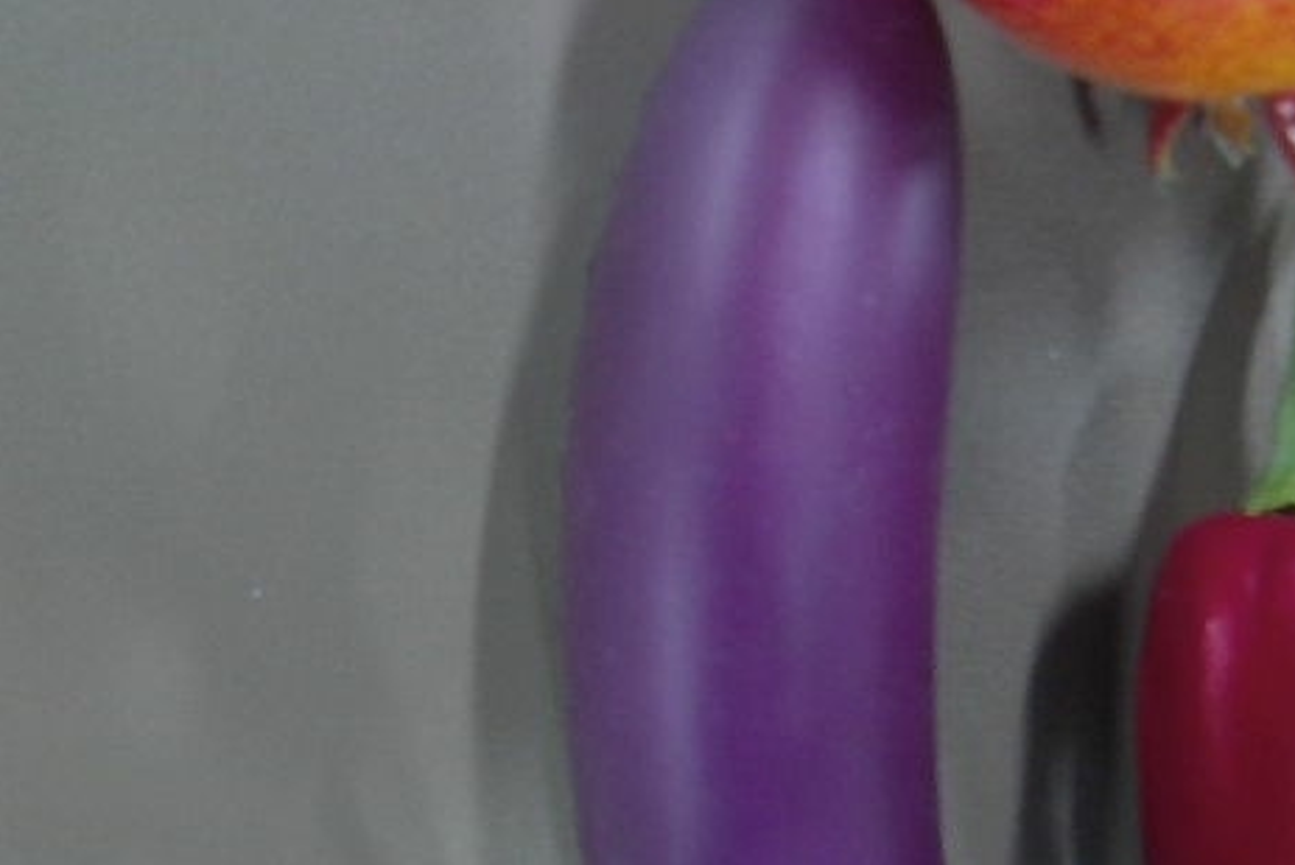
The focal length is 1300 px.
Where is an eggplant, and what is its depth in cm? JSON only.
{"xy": [753, 466], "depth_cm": 12.3}
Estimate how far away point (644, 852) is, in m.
0.130
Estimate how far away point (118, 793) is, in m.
0.168
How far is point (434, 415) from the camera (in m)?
0.160
